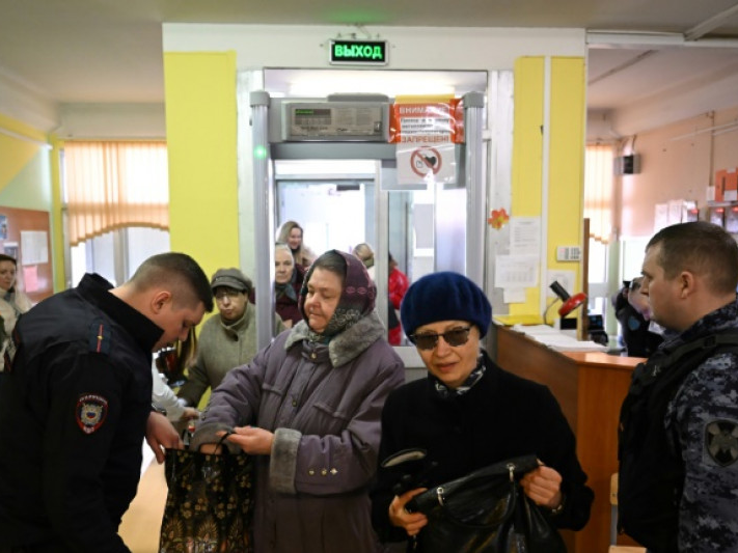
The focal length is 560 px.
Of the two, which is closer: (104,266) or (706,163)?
(706,163)

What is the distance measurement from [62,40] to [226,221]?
1795 mm

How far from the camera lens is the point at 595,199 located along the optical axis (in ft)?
21.4

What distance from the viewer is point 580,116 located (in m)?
3.55

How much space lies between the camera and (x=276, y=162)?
3.24 m

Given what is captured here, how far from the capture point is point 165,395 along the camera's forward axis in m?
2.05

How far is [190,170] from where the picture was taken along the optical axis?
3.39 m

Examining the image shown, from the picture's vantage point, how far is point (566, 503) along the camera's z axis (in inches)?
47.0

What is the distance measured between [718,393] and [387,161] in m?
2.34

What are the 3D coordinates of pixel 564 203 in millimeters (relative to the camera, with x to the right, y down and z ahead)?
(1251, -466, 3602)

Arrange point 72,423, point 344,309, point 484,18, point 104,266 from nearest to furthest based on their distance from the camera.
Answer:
point 72,423 → point 344,309 → point 484,18 → point 104,266

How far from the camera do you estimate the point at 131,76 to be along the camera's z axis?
15.5 feet

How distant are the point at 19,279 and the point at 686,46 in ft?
18.6

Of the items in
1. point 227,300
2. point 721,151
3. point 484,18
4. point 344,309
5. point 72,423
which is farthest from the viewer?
point 721,151

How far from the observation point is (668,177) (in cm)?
571

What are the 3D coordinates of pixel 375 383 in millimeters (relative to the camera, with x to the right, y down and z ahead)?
(18, 310, 1620)

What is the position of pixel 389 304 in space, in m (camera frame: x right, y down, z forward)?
(0.13, 0.17, 3.41)

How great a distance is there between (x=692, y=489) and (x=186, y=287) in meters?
1.25

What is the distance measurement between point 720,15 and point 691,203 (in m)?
2.39

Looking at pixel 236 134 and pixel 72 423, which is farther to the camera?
pixel 236 134

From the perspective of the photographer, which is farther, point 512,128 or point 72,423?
point 512,128

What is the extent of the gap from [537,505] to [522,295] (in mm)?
2581

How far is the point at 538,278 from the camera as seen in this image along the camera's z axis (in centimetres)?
362
